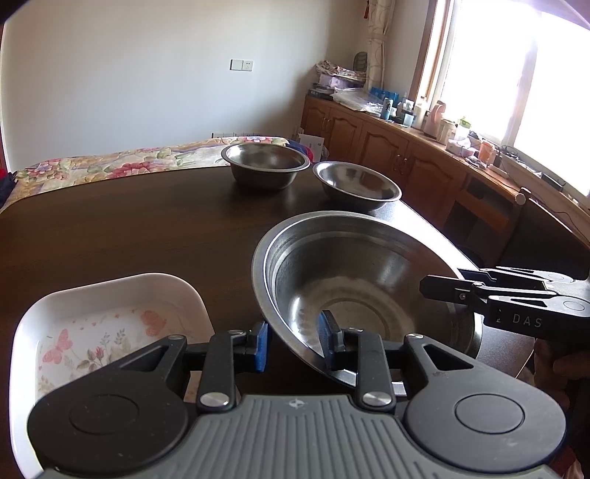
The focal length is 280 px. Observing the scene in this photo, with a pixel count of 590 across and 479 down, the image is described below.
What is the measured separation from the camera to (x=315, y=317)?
203 millimetres

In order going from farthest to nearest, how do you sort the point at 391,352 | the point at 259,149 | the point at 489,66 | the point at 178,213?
the point at 489,66, the point at 259,149, the point at 178,213, the point at 391,352

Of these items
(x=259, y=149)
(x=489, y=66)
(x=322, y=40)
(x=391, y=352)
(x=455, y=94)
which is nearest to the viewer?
(x=391, y=352)

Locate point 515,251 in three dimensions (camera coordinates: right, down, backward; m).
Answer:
(0.578, -0.020, -0.572)

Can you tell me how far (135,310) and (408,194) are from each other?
1.435 metres

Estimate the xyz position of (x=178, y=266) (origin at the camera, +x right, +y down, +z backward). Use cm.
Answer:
(-11.2, 0.7, -24.1)

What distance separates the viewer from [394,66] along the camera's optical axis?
1.568 m

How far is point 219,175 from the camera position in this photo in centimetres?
40.4

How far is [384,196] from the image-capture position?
1.313 feet

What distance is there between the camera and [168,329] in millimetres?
176

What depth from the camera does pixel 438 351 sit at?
0.084 meters

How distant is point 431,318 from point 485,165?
1283 millimetres

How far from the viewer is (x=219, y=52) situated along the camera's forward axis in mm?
1469

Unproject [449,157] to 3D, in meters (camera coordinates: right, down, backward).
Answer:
(0.706, -0.476, -1.101)

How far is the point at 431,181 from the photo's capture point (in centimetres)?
122.0

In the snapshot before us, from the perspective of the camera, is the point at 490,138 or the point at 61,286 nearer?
the point at 61,286

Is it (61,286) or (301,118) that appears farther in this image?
(301,118)

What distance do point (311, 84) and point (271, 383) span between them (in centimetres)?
230.3

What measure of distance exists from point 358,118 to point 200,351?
177.6 centimetres

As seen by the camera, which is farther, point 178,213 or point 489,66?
point 489,66

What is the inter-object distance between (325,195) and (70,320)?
36.7 cm

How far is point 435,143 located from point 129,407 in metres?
1.522

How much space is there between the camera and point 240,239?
0.290 metres
